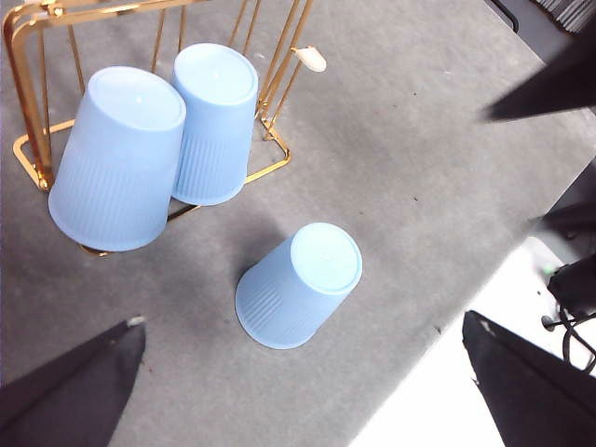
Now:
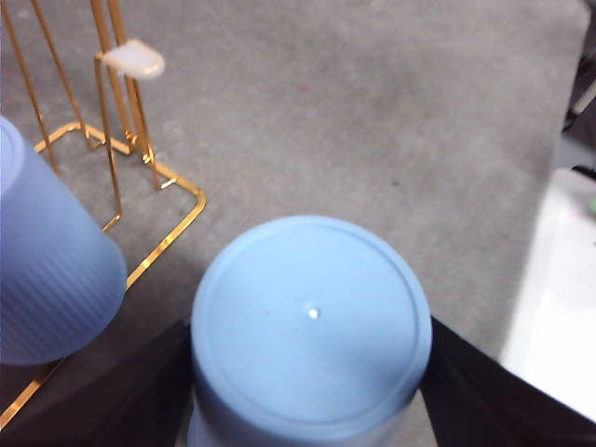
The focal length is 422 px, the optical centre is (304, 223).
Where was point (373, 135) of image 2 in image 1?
[413, 161]
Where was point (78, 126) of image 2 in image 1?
hidden
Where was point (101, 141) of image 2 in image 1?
hidden
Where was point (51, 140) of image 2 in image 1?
hidden
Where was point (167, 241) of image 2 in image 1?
[260, 173]
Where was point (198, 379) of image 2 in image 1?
on the gripper
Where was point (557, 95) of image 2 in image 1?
[555, 186]
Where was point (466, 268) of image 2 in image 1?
[444, 269]
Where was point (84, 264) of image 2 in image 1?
[242, 155]
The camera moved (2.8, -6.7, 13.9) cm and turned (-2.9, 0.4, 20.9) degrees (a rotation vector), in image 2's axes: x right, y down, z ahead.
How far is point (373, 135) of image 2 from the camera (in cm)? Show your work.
In image 1: (413, 161)
Lens distortion: small
Corrected for the turn = (413, 161) rotated by (2.9, -0.4, -20.9) degrees = (378, 105)
Shift in y = 105 − 135 = -30 px
Pixels from centre = 105 − 223 = -118 px
Depth = (focal length × move down − pixels from centre × move ahead) ÷ shift = (422 × (-6.7) − (-118) × 13.9) ÷ (-30) = (-2827.4 − (-1640.2)) ÷ (-30) = -1187.2 ÷ (-30) = 39.6 cm
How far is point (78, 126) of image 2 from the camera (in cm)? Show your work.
In image 1: hidden, so can't triangulate
Depth by eye ≈ 33.9 cm
